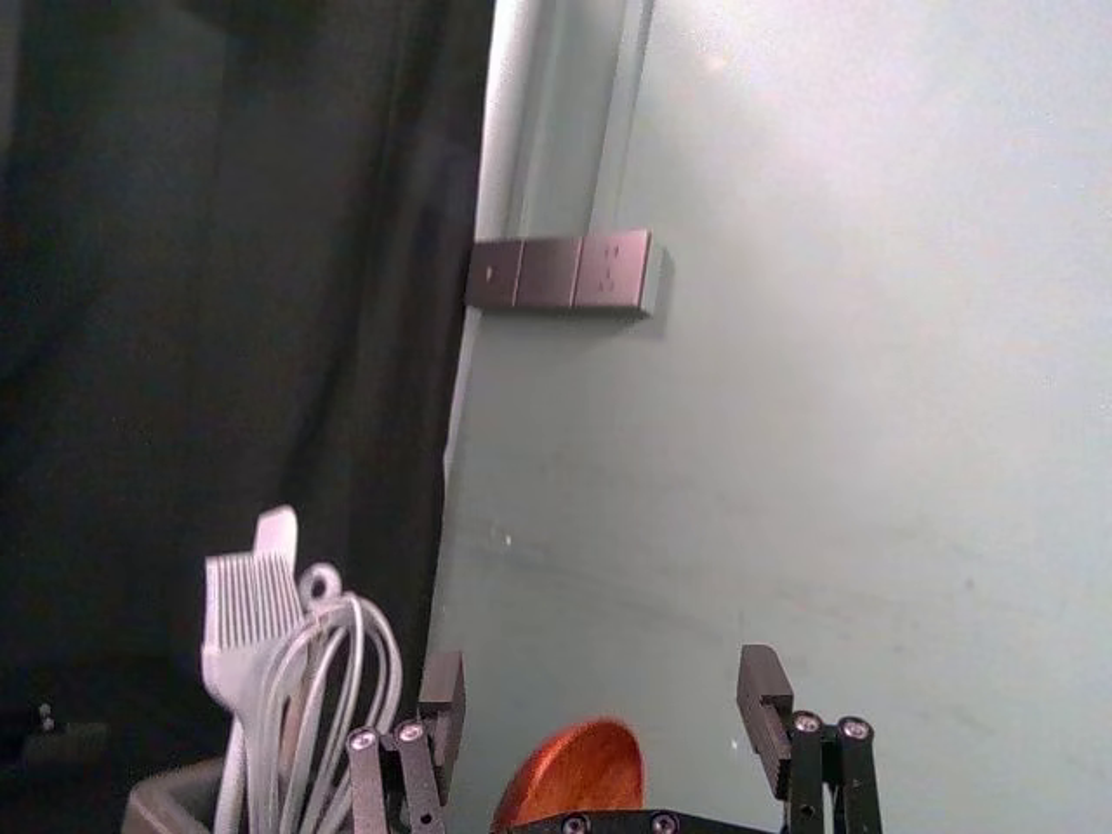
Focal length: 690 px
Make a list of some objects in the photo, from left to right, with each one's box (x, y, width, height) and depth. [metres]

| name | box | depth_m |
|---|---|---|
| black curtain | [0, 0, 493, 712] | 0.747 |
| gray wall socket | [466, 229, 196, 87] | 0.761 |

